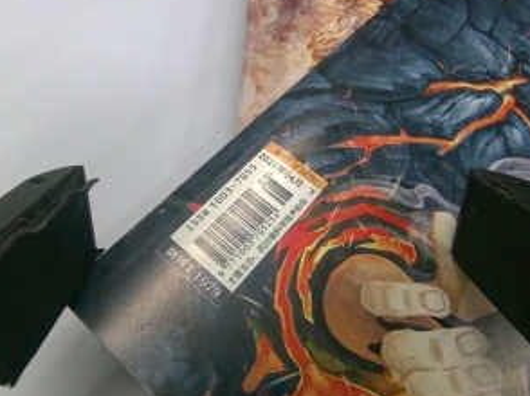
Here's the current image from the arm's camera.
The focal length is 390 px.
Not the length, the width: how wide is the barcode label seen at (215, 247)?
0.019 metres.
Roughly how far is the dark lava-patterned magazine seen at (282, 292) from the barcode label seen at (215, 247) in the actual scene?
0.018 metres.
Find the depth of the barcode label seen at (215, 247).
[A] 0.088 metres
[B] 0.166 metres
A
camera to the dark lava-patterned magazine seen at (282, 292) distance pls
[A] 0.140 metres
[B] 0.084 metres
B
